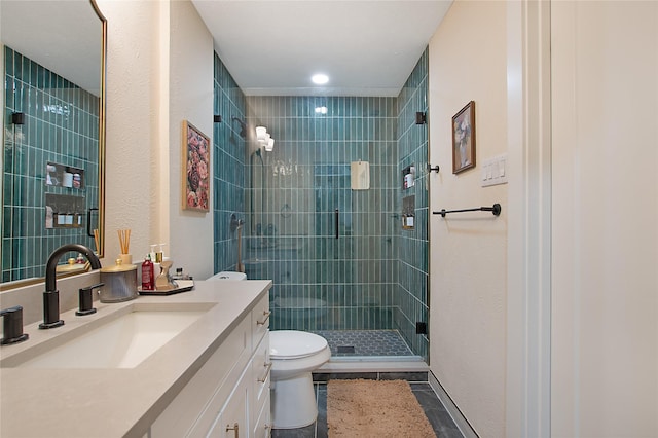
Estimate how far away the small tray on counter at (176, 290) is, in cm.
124.8
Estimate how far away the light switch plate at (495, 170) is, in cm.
130.3
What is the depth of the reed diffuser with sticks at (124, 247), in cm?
119.2
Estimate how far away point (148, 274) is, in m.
1.23
